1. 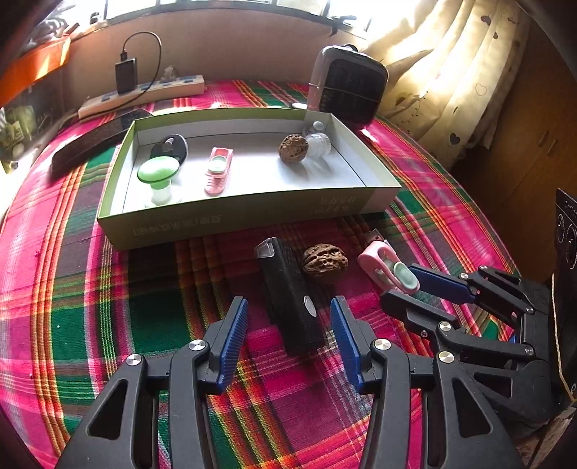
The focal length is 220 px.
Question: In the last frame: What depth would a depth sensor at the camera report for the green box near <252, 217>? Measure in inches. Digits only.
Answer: 5.9

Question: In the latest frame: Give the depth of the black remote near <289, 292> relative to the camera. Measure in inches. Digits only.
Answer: 4.4

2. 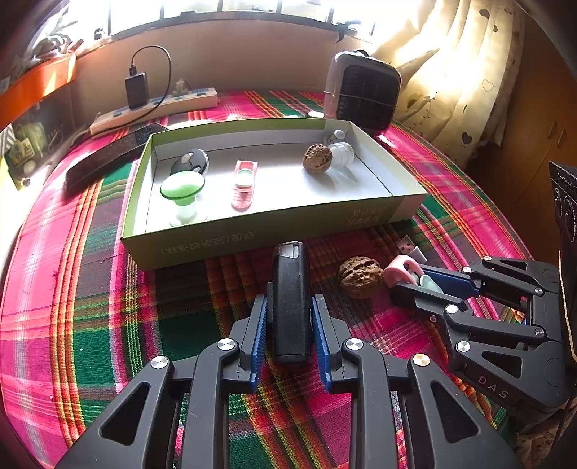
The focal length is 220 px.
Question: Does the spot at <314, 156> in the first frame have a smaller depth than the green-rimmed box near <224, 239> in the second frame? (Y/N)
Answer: N

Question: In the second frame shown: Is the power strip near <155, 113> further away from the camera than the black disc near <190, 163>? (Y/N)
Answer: Y

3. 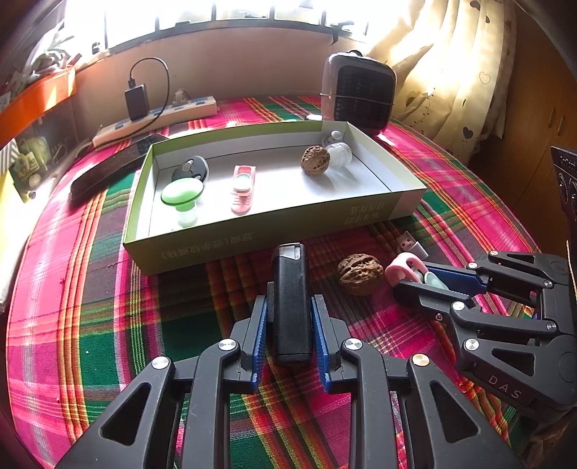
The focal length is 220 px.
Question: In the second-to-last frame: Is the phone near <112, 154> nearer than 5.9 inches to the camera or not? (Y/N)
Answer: N

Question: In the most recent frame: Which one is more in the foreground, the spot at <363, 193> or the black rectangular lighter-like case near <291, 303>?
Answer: black rectangular lighter-like case near <291, 303>

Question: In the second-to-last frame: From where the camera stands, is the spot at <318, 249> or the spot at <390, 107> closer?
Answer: spot at <318, 249>

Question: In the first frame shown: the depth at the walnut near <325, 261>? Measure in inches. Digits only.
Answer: 5.2

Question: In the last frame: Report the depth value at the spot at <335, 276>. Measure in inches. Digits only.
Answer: 5.8

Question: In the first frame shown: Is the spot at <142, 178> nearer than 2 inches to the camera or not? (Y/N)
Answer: N

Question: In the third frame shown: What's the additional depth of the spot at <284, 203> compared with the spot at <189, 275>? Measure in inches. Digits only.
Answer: 2.0

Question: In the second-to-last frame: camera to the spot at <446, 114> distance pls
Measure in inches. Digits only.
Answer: 20.1

